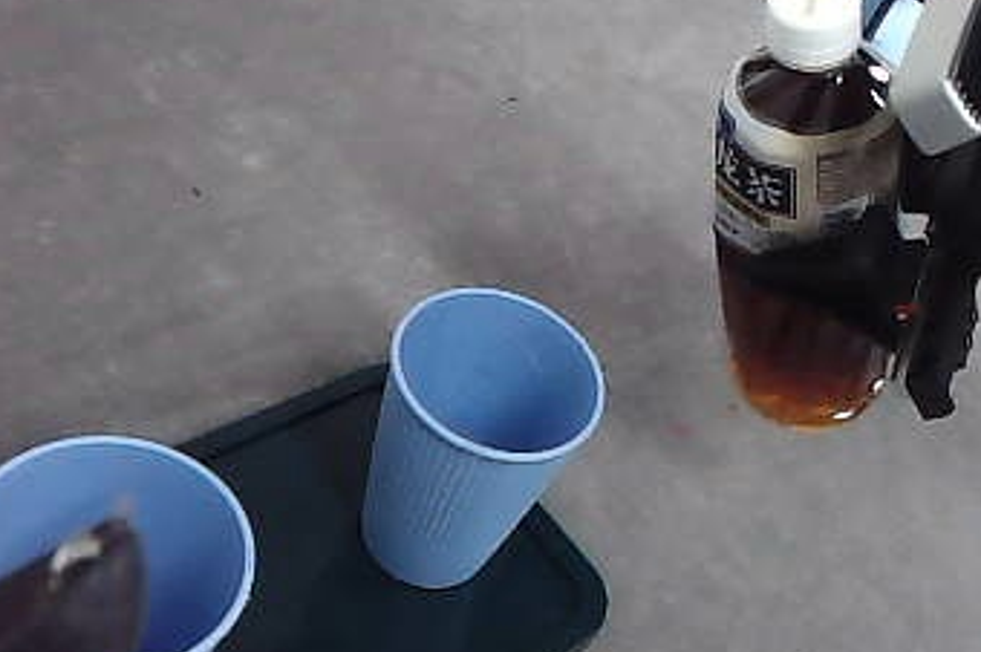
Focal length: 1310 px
Horizontally in the image, which side of the blue cup near <491, 399> is the gripper on?
(a) right (b) left
a
Which side should the gripper move toward to increase its distance from the bottle near <806, 134>?
(a) right (b) left
b
Holding the camera still, in which sideways direction must the cap near <815, 4> be moved to be centred in the image?
(a) right (b) left
b
If the robot picked up the cap near <815, 4> and carried it over to the blue cup near <491, 399>, would it move up or down in the image?
(a) up (b) down
b
